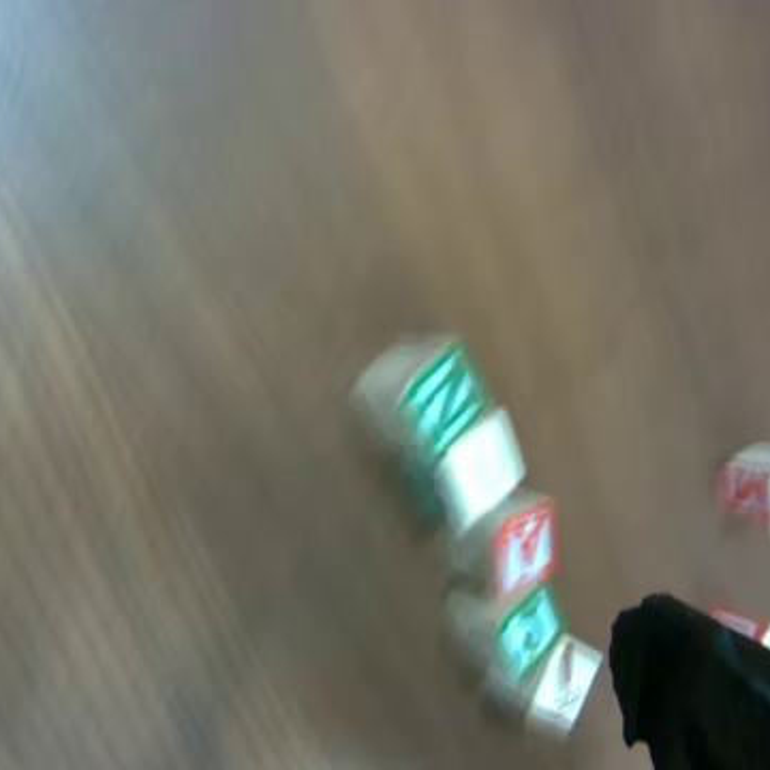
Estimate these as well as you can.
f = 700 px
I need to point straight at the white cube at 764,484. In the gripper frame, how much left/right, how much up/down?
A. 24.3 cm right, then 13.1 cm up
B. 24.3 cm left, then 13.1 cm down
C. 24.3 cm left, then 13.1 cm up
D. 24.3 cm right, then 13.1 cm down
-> D
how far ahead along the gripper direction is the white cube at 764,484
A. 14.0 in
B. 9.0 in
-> B
